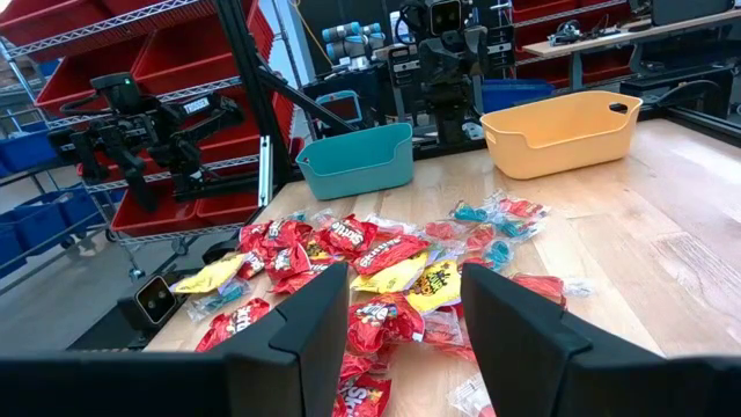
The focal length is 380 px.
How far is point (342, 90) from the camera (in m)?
2.404
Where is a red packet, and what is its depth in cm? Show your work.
Position in the image: (400, 248)
Opposite edges: (355, 270), (419, 238)
Size in the image = √((419 - 355)² + (270 - 238)²) = 72 px
Physical size ≈ 8.1 cm
Distance from the camera = focal length × physical size / size in the image = 380 × 8.1 / 72 = 42.8 cm
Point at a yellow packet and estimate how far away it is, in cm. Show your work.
Position in the image: (199, 284)
Opposite edges: (185, 292), (244, 257)
Size in the image = √((244 - 185)² + (292 - 257)²) = 69 px
Physical size ≈ 7.9 cm
Distance from the camera = focal length × physical size / size in the image = 380 × 7.9 / 69 = 43.5 cm
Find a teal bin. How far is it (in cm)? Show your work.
Position in the image: (374, 166)
Opposite edges: (302, 173), (411, 151)
Size in the image = √((411 - 302)² + (173 - 151)²) = 111 px
Physical size ≈ 18.5 cm
Distance from the camera = focal length × physical size / size in the image = 380 × 18.5 / 111 = 63.3 cm
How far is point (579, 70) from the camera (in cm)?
275.5
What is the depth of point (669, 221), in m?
0.389
